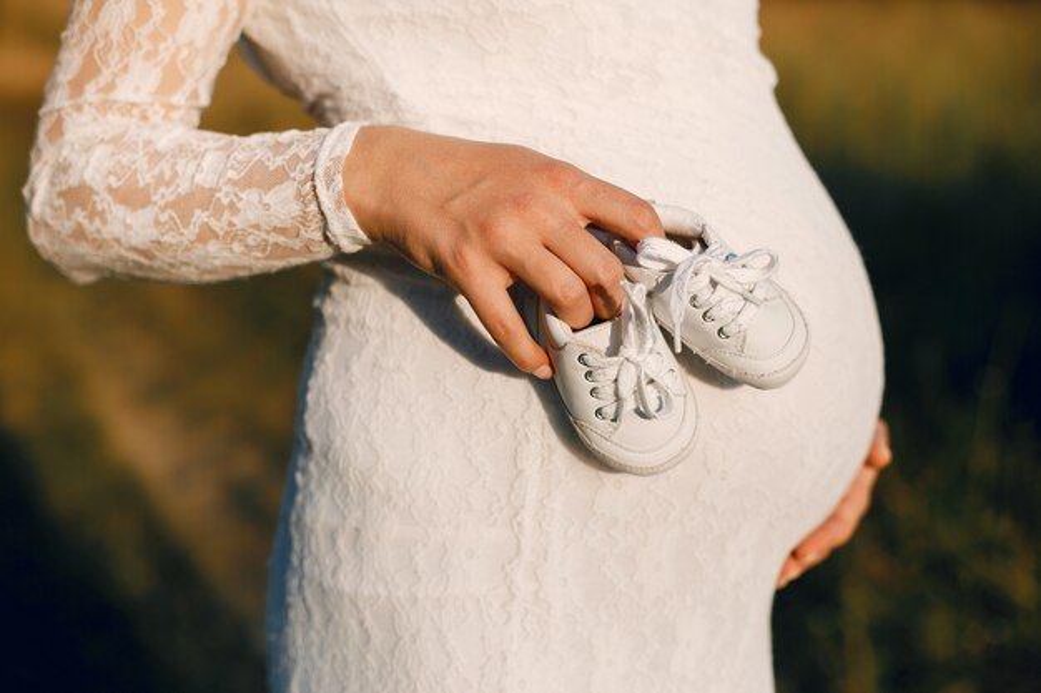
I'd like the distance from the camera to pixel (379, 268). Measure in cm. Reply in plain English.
Maybe 105.2 cm.
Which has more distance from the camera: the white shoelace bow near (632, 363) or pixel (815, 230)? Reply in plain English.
I think pixel (815, 230).
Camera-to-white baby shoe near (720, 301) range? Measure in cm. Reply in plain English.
It's 97.4 cm away.
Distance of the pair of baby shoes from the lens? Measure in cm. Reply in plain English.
I'd estimate 96.9 cm.
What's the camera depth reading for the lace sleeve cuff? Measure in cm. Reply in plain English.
It's 96.7 cm away.
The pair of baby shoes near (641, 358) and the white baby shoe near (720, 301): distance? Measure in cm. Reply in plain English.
Somewhere around 4.6 cm.
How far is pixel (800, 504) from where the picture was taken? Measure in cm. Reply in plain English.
Its depth is about 109.1 cm.
